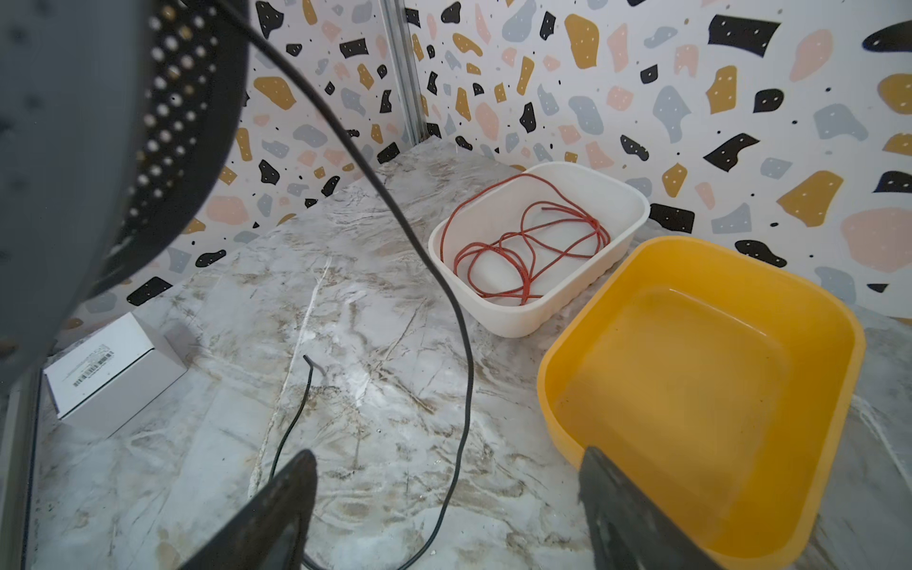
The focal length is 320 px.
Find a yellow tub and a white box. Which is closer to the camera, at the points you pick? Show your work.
Yellow tub: at (698, 375), depth ≈ 29.4 cm
White box: at (112, 375), depth ≈ 33.3 cm
Depths: 29.4 < 33.3
Closer: yellow tub
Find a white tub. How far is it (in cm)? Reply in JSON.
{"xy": [612, 200], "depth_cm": 40.6}
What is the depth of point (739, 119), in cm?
33.2
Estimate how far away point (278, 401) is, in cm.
34.3
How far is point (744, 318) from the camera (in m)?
0.31
